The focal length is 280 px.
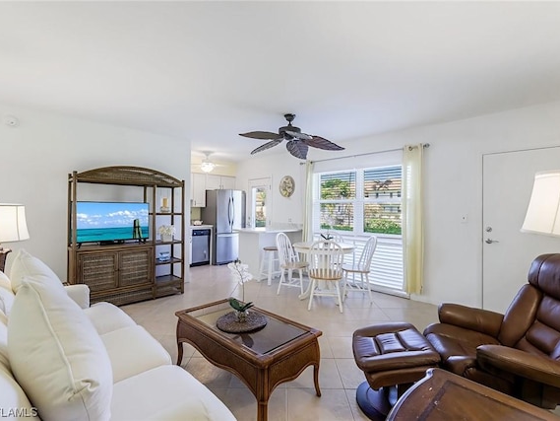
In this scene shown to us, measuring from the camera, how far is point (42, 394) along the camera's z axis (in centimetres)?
82

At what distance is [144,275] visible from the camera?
3.91m

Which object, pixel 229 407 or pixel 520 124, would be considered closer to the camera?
pixel 229 407

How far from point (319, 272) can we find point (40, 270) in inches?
113

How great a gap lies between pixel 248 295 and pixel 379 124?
10.1ft

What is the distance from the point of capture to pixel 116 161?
4.07 meters

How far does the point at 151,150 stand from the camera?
14.4 ft

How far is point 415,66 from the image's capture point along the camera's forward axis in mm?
2217

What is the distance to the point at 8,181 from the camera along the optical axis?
130 inches

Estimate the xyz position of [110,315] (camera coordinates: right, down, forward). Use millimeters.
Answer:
(-1262, 787, 2109)

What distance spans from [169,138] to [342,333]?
388 centimetres

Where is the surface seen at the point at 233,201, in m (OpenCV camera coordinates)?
(-1.07, -0.21, 6.51)

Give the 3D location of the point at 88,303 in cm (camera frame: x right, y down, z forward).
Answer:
(-164, 79, 242)

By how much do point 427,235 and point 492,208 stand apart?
2.74ft

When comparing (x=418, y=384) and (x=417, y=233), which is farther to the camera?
(x=417, y=233)

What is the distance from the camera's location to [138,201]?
14.2 ft

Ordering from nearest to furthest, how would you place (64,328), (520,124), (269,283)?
(64,328) < (520,124) < (269,283)

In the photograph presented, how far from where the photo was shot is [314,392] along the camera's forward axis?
195cm

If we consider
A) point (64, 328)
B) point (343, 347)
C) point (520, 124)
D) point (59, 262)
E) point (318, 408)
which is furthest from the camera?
point (59, 262)

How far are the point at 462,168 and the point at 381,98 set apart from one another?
5.22ft

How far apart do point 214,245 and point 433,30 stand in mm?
5526

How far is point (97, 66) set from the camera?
2.32 meters

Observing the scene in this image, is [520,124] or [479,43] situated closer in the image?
[479,43]
